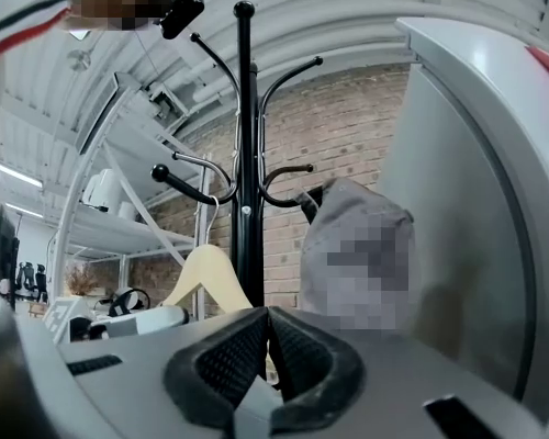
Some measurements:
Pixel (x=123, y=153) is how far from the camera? about 27.2 in
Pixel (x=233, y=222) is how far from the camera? about 10.0 in
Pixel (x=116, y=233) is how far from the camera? about 23.5 in
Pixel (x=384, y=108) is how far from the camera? about 29.6 in
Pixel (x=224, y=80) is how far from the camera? about 37.4 in
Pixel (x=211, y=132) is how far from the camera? about 49.4 in
